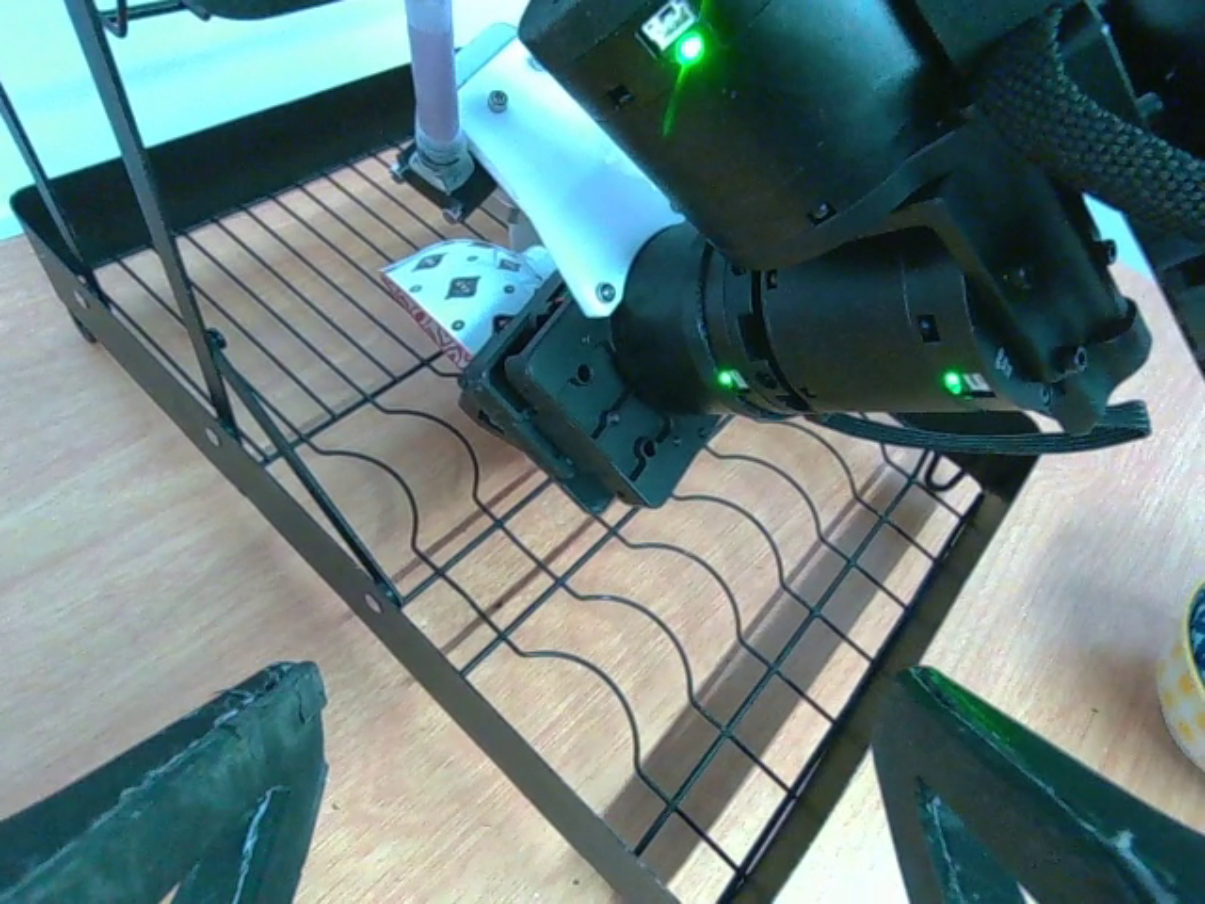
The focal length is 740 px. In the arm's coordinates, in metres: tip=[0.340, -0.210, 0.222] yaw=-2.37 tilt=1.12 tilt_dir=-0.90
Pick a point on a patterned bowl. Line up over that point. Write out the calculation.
Patterned bowl: at (1181, 667)
Spot straight below the gripper: (489, 899)
Offset right in the picture ≈ 0.287 m
Offset up in the picture ≈ 0.089 m
Picture right, in the arm's axes = (cos(yaw), sin(yaw)) = (cos(-2.37), sin(-2.37)) = (-0.717, -0.697)
Picture up, in the arm's axes = (-sin(yaw), cos(yaw)) = (0.697, -0.717)
Move = offset right × picture right + offset up × picture up = 0.287 × (-0.717, -0.697) + 0.089 × (0.697, -0.717) = (-0.144, -0.264) m
Goal = tip + move = (0.340, -0.210) + (-0.144, -0.264) = (0.196, -0.474) m
Length of the move = √((-0.144)² + (-0.264)²) = 0.301 m
Lined up already (within 0.02 m)? 0.301 ≥ 0.02, so no
